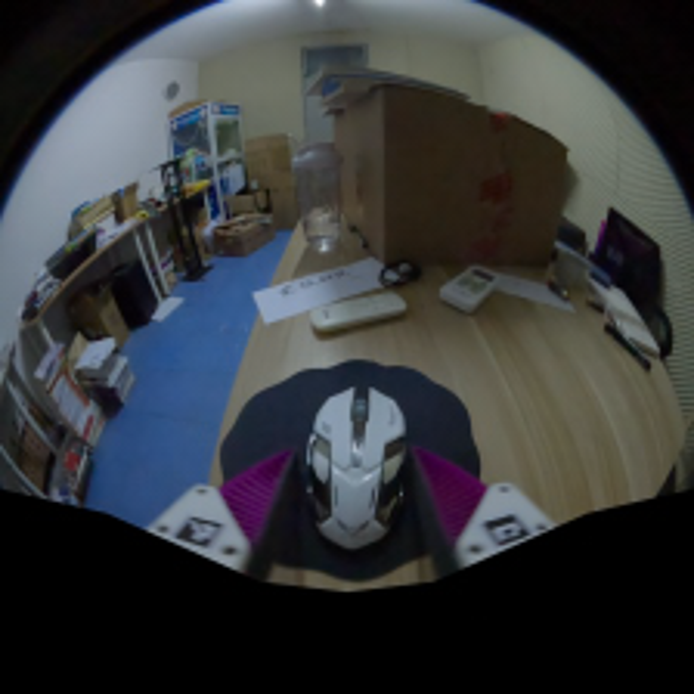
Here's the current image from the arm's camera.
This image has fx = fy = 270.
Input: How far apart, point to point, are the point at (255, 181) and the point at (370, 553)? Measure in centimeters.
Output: It comes to 334.2 cm.
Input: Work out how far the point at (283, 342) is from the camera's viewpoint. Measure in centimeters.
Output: Roughly 31.3 cm from the viewpoint.
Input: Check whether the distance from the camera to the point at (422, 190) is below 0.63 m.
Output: Yep
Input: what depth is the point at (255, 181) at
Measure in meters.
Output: It's roughly 2.565 m from the lens.
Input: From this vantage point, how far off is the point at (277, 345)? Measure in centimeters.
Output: Its depth is about 30.9 cm.
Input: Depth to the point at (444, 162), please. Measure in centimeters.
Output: Close to 31.9 cm.
